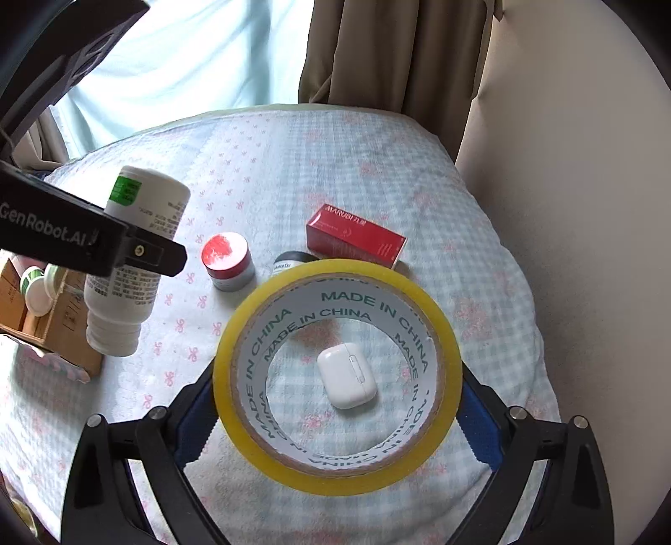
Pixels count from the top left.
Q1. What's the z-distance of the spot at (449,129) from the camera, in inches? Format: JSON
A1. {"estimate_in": 22.9}

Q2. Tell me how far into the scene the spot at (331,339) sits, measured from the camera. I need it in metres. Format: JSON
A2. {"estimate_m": 0.244}

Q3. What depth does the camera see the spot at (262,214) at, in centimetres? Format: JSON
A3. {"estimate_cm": 32.6}

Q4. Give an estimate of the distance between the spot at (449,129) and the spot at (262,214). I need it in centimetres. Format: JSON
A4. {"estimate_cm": 60.9}

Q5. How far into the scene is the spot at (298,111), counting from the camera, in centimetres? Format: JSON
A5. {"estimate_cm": 50.2}

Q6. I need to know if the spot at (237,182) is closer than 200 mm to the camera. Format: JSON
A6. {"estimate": false}

